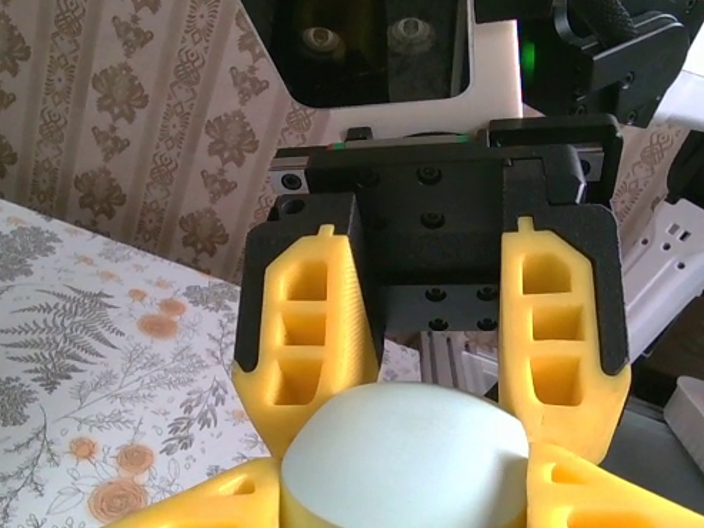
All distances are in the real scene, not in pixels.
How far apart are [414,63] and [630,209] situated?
702 millimetres

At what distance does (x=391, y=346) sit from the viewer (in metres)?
0.727

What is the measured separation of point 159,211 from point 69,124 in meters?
0.147

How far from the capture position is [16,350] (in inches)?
19.54

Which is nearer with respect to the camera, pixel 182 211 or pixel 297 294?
pixel 297 294

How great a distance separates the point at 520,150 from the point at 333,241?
52 millimetres

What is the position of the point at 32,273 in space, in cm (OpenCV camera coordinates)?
(-33.0, 1.0, 59.4)

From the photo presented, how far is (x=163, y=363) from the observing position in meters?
0.550

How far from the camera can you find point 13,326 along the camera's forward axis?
0.521 meters

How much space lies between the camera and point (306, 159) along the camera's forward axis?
15.5 centimetres

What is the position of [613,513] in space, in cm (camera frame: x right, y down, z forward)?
(3.3, 3.2, 6.7)

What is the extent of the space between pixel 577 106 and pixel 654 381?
3.068 ft

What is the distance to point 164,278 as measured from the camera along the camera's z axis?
2.206 feet

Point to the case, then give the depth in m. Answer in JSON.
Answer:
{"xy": [404, 460], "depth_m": 0.079}

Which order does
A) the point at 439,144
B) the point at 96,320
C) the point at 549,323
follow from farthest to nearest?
the point at 96,320 → the point at 439,144 → the point at 549,323

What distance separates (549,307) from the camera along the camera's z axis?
11.6 centimetres

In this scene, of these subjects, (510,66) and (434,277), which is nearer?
(510,66)

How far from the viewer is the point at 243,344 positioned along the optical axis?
0.420ft
